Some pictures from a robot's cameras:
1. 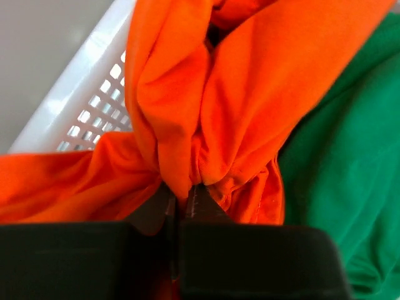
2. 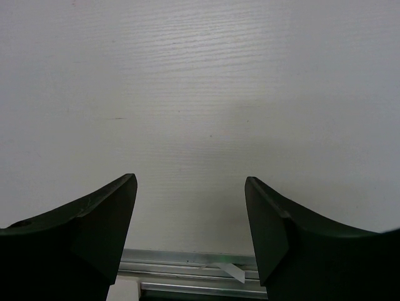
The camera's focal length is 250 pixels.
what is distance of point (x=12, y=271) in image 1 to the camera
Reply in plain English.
3.0 cm, roughly.
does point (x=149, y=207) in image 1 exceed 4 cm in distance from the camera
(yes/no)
Yes.
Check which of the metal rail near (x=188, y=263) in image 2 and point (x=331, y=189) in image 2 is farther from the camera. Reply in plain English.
the metal rail near (x=188, y=263) in image 2
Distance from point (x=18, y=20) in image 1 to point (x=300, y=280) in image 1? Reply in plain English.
27.6 cm or so.
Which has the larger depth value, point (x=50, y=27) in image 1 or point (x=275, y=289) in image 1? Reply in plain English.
I think point (x=50, y=27) in image 1.
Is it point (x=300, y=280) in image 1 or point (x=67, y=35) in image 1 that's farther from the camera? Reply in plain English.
Point (x=67, y=35) in image 1, it's more distant.
